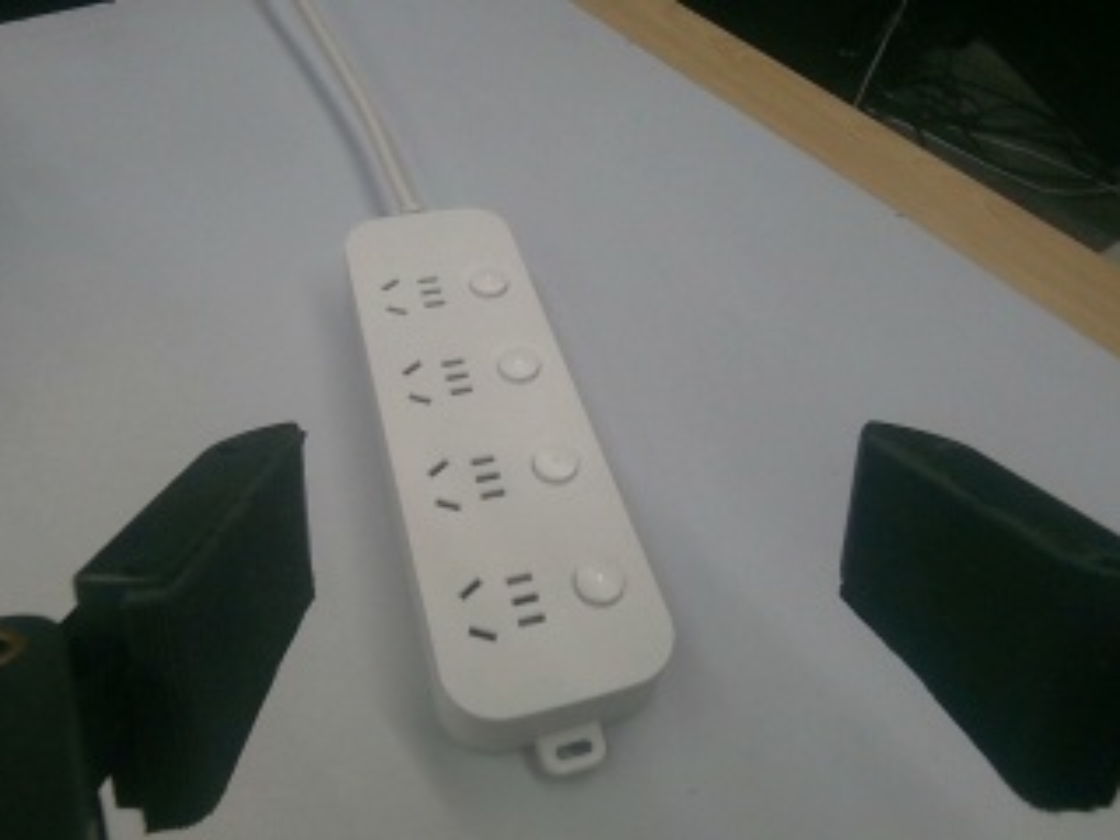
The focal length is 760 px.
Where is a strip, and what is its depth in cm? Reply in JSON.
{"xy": [505, 463], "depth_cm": 24.1}
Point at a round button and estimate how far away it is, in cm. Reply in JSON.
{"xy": [596, 582], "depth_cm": 21.7}
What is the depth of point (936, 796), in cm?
22.4
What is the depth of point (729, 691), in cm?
23.8
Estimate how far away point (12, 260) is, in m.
0.321
